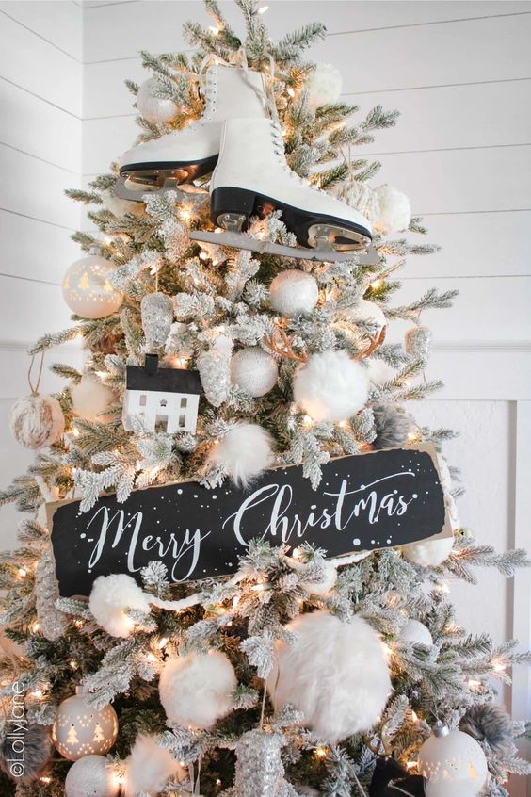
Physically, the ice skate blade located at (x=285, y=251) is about twenty-seven centimetres in length.
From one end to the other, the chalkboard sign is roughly fifty-seven centimetres.
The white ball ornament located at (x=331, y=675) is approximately seventeen centimetres in width.
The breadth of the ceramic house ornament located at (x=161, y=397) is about eleven centimetres.
